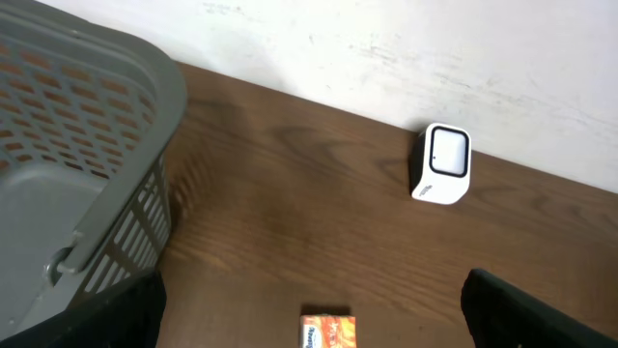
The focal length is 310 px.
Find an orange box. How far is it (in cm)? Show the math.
Position in the image: (329, 330)
Edge pixels: (301, 331), (354, 331)
Size in pixels = 354 - 301 = 53 px
Actual size: about 7.1 cm
Distance = focal length * actual size / size in pixels = 310 * 7.1 / 53 = 41.5 cm
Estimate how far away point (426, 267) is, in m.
0.51
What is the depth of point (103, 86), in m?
0.31
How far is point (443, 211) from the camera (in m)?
0.57
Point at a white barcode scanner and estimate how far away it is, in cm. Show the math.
Position in the image: (442, 146)
Edge pixels: (438, 202), (441, 124)
Size in pixels = sqrt((441 - 438)^2 + (202 - 124)^2) = 78 px
Actual size: about 13.8 cm
Distance = focal length * actual size / size in pixels = 310 * 13.8 / 78 = 54.8 cm
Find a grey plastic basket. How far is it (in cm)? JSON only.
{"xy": [75, 204], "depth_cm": 44.3}
